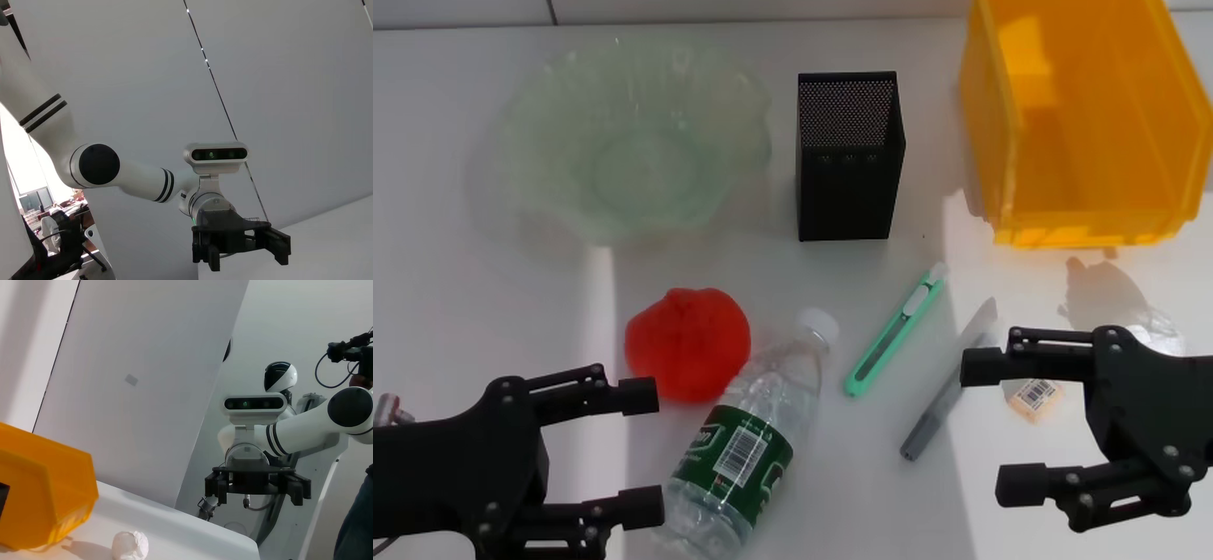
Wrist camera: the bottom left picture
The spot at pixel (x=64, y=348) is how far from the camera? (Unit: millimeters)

889 millimeters

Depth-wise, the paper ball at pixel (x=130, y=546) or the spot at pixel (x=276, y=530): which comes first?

the paper ball at pixel (x=130, y=546)

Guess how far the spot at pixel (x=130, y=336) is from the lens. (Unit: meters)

0.880 meters

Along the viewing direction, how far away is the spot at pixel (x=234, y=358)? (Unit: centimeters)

238.5 centimeters

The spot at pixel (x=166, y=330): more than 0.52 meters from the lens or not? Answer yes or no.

yes

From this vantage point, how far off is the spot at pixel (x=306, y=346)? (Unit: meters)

2.341 meters

